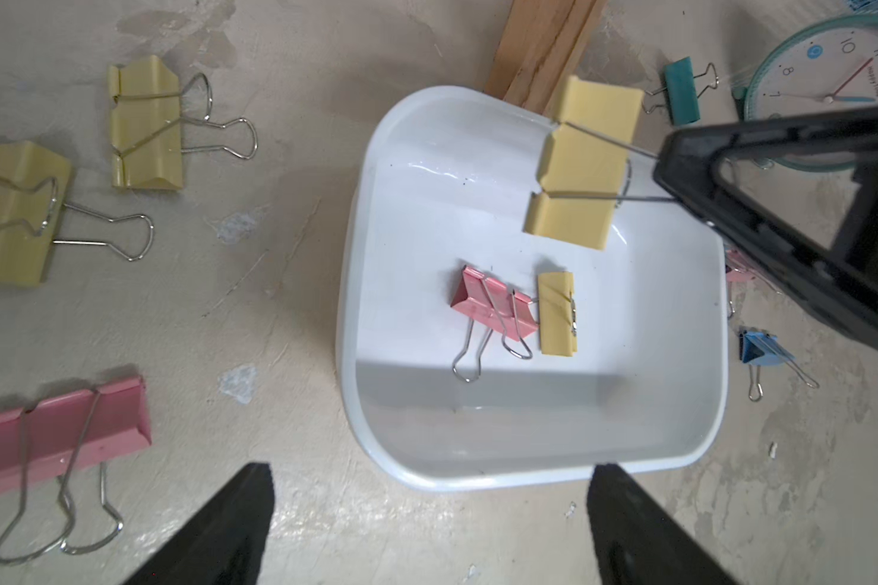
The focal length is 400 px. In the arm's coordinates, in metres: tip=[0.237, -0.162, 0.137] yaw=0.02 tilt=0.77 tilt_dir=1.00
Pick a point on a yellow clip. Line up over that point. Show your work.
Yellow clip: at (581, 163)
Spot straight below the gripper: (360, 424)
Gap right in the picture ≈ 0.057 m
Gap up in the picture ≈ 0.085 m
Picture right, in the arm's axes = (cos(yaw), sin(yaw)) = (cos(0.02), sin(0.02)) = (1.000, 0.020)
Picture up, in the arm's axes = (-sin(yaw), cos(yaw)) = (-0.020, 1.000)
Move = gap right · picture right + gap up · picture up = 0.057 · (1.000, 0.020) + 0.085 · (-0.020, 1.000) = (0.055, 0.086) m
Goal = tip + move = (0.237, -0.162) + (0.055, 0.086) = (0.292, -0.076) m
Distance to move = √(0.055² + 0.086²) = 0.102 m
Lined up before moving (within 0.02 m)? 0.102 ≥ 0.02, so no
